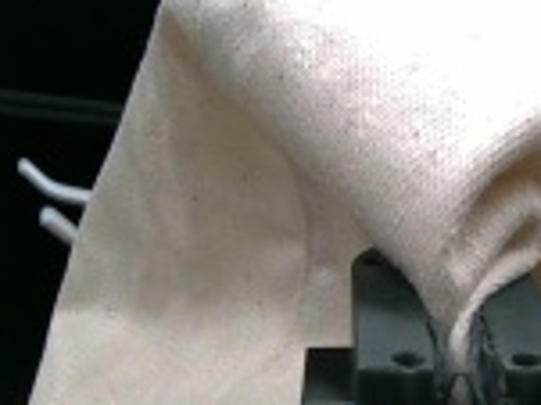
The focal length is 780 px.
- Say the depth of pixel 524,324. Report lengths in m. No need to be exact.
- About 0.08 m.
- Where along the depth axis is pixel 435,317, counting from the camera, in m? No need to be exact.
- About 0.09 m.
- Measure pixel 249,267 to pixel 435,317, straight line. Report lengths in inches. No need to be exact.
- About 3 in.
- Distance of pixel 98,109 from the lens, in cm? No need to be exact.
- About 137 cm.
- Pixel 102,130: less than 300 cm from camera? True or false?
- True.
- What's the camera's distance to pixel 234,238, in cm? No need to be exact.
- About 17 cm.
